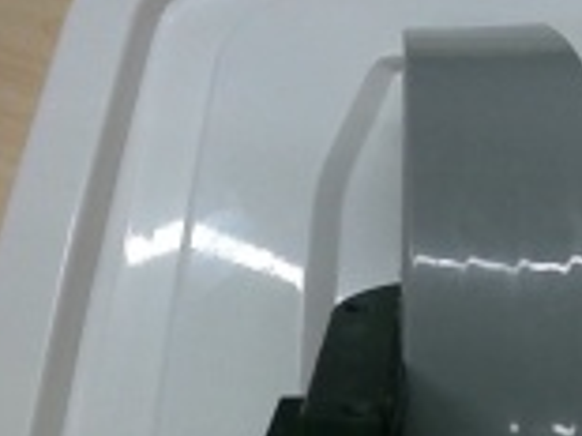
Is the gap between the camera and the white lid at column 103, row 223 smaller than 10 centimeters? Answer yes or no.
no
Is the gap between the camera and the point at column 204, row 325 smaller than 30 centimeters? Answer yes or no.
yes
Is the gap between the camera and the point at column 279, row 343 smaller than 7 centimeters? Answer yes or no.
no
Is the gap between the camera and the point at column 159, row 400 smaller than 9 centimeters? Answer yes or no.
no
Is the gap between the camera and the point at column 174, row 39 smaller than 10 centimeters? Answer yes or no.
no
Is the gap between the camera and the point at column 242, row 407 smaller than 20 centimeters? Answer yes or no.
yes
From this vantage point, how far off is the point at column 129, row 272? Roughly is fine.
15 centimeters
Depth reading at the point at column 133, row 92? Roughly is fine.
18 centimeters
